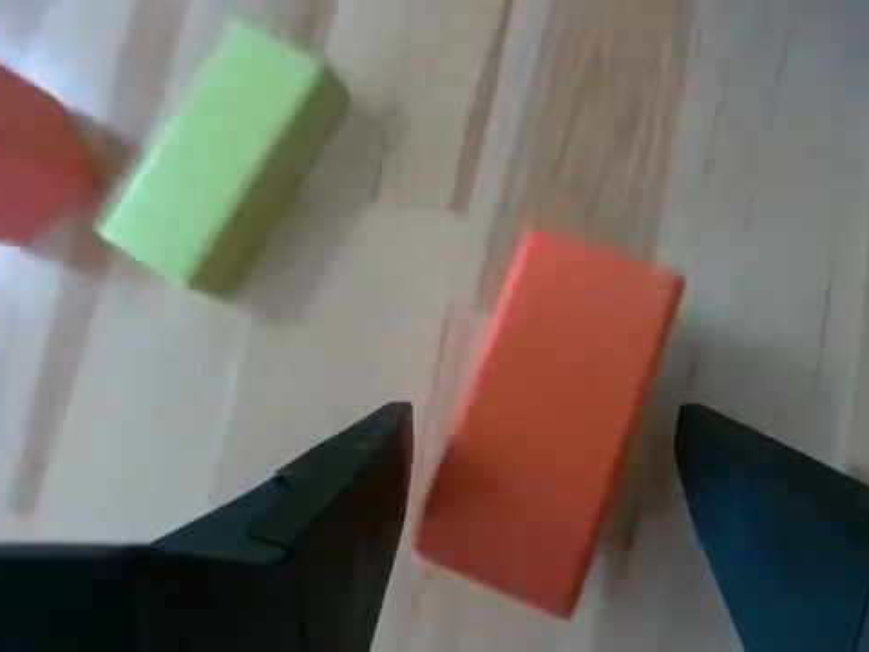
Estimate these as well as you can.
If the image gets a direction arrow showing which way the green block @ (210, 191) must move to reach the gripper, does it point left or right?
Right
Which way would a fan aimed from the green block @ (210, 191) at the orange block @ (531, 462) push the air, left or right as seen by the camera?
Right
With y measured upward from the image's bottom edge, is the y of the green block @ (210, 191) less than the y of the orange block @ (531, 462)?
No
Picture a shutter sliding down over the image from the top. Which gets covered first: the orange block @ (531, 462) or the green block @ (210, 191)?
The green block
